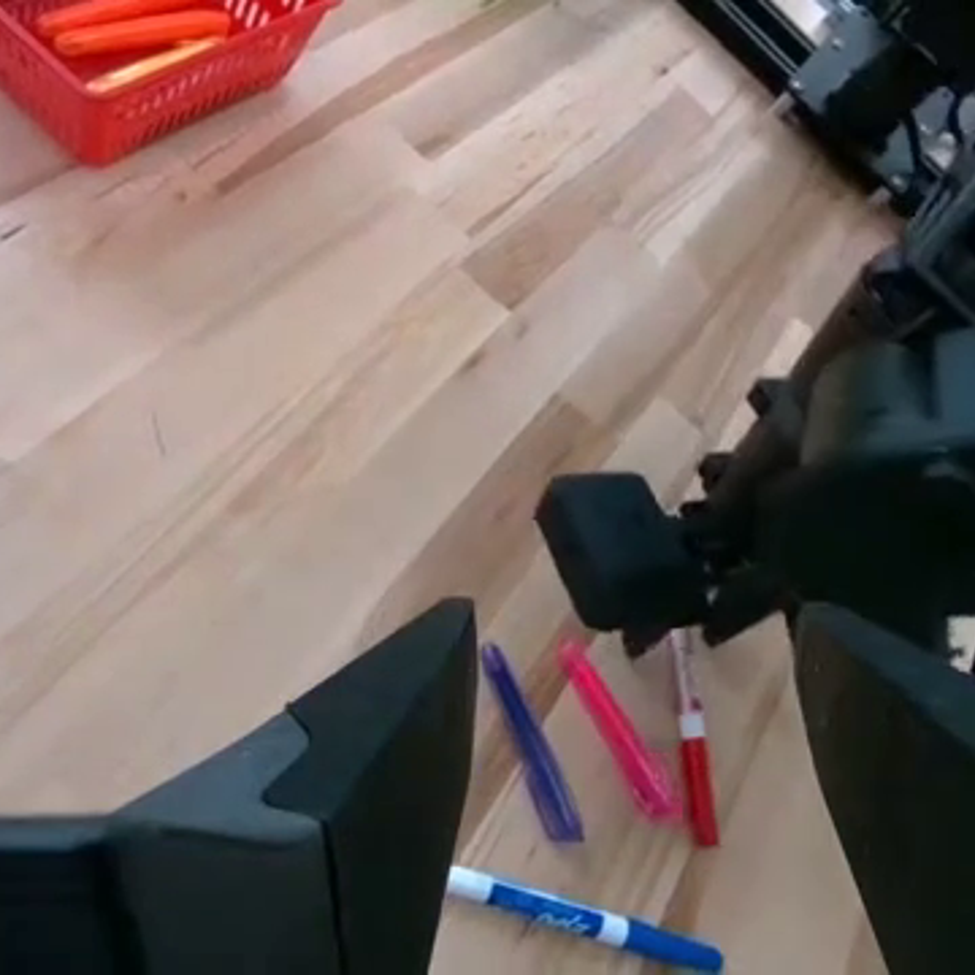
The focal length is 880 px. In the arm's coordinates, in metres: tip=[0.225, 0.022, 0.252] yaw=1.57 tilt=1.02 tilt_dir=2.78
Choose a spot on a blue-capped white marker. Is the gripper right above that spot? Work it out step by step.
Blue-capped white marker: at (564, 916)
Where the gripper would land: (236, 906)
Gap right in the picture ≈ 0.121 m
Gap up in the picture ≈ 0.003 m
Picture right, in the arm's axes = (cos(yaw), sin(yaw)) = (cos(1.57), sin(1.57)) = (0.001, 1.000)
Picture up, in the arm's axes = (-sin(yaw), cos(yaw)) = (-1.000, 0.001)
Move = gap right × picture right + gap up × picture up = 0.121 × (0.001, 1.000) + 0.003 × (-1.000, 0.001) = (-0.003, 0.121) m
New position = tip + move = (0.225, 0.022) + (-0.003, 0.121) = (0.222, 0.143) m
Length of the move = √((-0.003)² + 0.121²) = 0.121 m
Lined up (within 0.02 m)? 0.121 ≥ 0.02, so no
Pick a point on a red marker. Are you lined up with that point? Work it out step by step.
Red marker: at (691, 727)
Where the gripper would land: (236, 906)
Gap right in the picture ≈ 0.185 m
Gap up in the picture ≈ 0.087 m
Picture right, in the arm's axes = (cos(yaw), sin(yaw)) = (cos(1.57), sin(1.57)) = (0.001, 1.000)
Picture up, in the arm's axes = (-sin(yaw), cos(yaw)) = (-1.000, 0.001)
Move = gap right × picture right + gap up × picture up = 0.185 × (0.001, 1.000) + 0.087 × (-1.000, 0.001) = (-0.087, 0.185) m
New position = tip + move = (0.225, 0.022) + (-0.087, 0.185) = (0.138, 0.207) m
Length of the move = √((-0.087)² + 0.185²) = 0.204 m
Lined up (within 0.02 m)? 0.204 ≥ 0.02, so no
